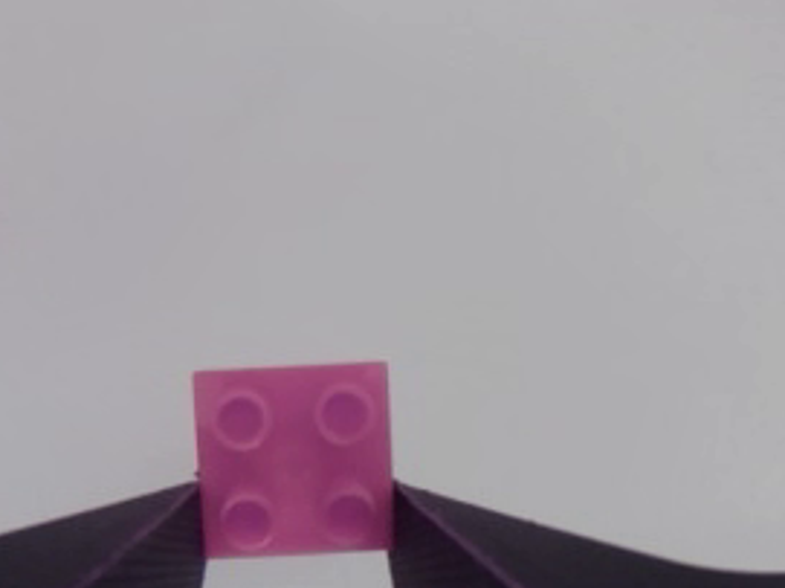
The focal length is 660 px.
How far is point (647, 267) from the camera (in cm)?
26.4
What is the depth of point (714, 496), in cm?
24.3
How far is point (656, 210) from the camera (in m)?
0.27
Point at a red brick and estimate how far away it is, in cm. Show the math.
Pixel: (288, 453)
Edge pixels: (199, 465), (390, 455)
Apparent size = √((390 - 199)² + (465 - 455)²) = 191 px
Physical size ≈ 2.9 cm
Depth = focal length × physical size / apparent size = 660 × 2.9 / 191 = 10.0 cm
